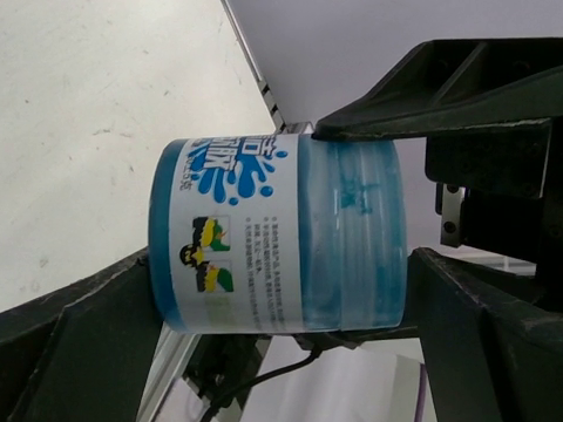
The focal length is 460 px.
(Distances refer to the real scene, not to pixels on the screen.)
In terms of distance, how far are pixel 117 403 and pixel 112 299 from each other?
0.073ft

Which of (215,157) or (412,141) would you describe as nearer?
(215,157)

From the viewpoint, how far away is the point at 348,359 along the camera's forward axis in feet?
2.463

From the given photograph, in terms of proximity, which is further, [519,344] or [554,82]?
[554,82]

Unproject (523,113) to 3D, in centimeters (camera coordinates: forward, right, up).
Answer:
(13.3, 7.3, 2.9)

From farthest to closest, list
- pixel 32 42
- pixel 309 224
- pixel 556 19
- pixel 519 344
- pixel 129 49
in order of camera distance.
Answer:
1. pixel 556 19
2. pixel 129 49
3. pixel 32 42
4. pixel 309 224
5. pixel 519 344

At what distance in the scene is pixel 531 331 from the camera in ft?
0.240

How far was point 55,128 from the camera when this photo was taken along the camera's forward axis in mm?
308

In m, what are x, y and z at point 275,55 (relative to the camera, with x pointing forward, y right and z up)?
(0.593, -0.008, 0.201)

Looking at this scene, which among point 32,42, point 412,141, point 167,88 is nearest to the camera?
point 32,42

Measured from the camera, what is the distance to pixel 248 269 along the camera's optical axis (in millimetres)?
120

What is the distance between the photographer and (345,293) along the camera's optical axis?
0.395 feet

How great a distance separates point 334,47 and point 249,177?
489 mm

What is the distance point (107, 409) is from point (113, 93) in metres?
0.302

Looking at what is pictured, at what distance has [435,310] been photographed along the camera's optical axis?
0.328 feet

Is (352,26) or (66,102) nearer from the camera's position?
(66,102)

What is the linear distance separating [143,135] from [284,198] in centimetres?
28.9

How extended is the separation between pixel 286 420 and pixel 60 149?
0.410m

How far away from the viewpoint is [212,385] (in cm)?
42.5

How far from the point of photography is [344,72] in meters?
0.586

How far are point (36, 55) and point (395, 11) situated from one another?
382 millimetres

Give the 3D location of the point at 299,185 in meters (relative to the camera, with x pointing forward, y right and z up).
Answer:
(0.121, 0.005, 0.007)

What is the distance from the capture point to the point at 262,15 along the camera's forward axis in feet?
1.839
